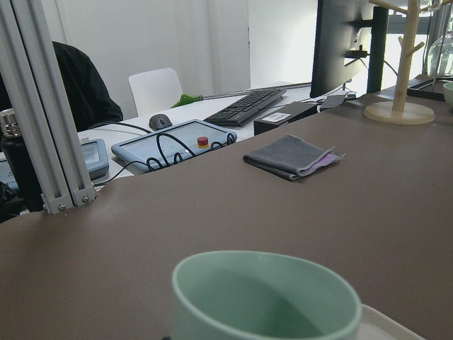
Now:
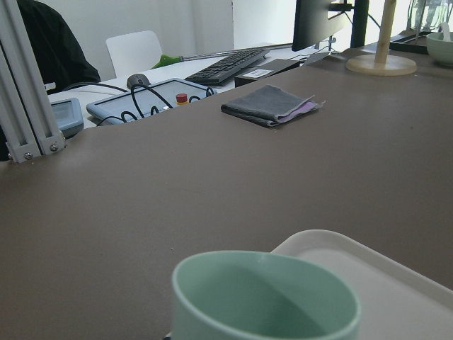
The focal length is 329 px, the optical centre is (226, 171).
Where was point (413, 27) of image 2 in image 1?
[428, 74]
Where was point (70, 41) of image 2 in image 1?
[96, 81]
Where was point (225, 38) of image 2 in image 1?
[242, 77]
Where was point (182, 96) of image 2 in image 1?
[204, 140]
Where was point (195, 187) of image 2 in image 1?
[221, 245]
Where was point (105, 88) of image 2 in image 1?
[128, 127]
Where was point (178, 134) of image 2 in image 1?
[202, 186]
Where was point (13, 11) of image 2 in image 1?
[57, 78]
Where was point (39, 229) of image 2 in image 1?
[74, 288]
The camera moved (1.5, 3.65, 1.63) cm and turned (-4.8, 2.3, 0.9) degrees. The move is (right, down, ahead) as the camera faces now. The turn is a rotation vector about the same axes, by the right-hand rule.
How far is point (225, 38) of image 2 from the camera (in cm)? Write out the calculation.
In image 1: (242, 77)
Lens distortion: small
Corrected for the turn = (242, 77) rotated by (4.8, -2.3, -0.9) degrees = (227, 46)
Disparity in y = 46 − 38 = 8 px, too small to triangulate
Depth ≈ 225.9 cm
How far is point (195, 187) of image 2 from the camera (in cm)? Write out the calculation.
In image 1: (221, 245)
Lens distortion: small
Corrected for the turn = (221, 245) rotated by (4.8, -2.3, -0.9) degrees = (209, 217)
Disparity in y = 217 − 187 = 30 px
Pixels from centre = 217 − 171 = 46 px
Depth = (focal length × move down − pixels from centre × move ahead) ÷ disparity = (329 × 3.65 − 46 × 1.63) ÷ 30 = (1200.85 − 74.98) ÷ 30 = 1125.87 ÷ 30 = 37.5 cm
